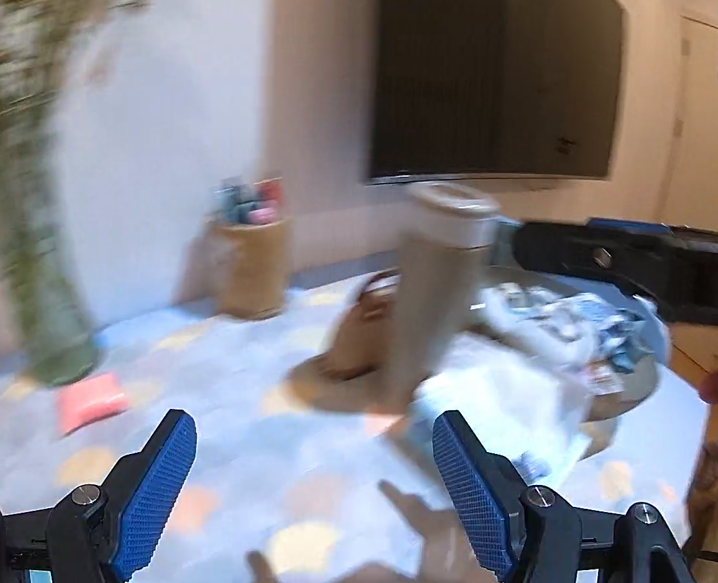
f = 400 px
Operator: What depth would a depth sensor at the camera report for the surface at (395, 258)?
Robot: ~65.4 centimetres
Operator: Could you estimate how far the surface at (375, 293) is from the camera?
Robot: ~36.0 centimetres
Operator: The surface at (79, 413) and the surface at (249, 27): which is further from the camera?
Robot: the surface at (249, 27)
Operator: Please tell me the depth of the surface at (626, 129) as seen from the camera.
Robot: ~123.5 centimetres
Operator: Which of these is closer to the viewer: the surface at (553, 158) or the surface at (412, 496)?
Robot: the surface at (412, 496)
